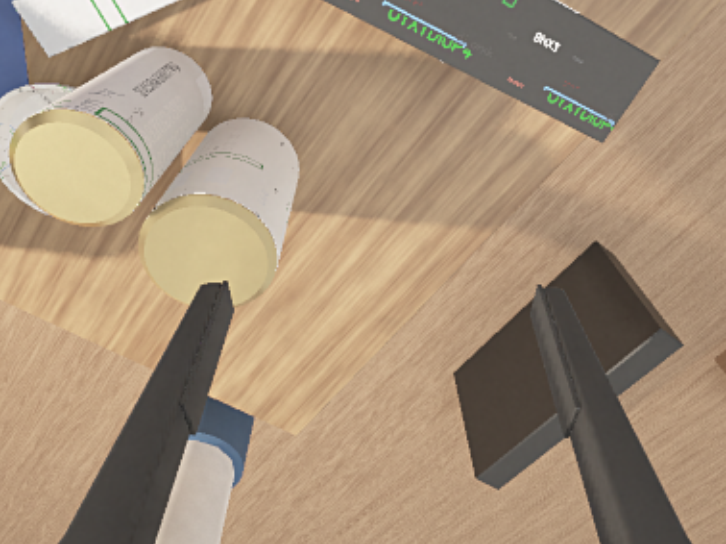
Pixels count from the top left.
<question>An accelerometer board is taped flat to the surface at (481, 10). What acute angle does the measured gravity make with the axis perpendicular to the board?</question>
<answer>0 deg</answer>
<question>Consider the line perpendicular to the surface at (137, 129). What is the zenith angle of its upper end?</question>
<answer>90 deg</answer>
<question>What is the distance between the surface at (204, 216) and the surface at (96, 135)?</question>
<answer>5.5 cm</answer>
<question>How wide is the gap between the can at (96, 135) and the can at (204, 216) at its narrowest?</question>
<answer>0.7 cm</answer>
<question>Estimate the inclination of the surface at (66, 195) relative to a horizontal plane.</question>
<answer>0 deg</answer>
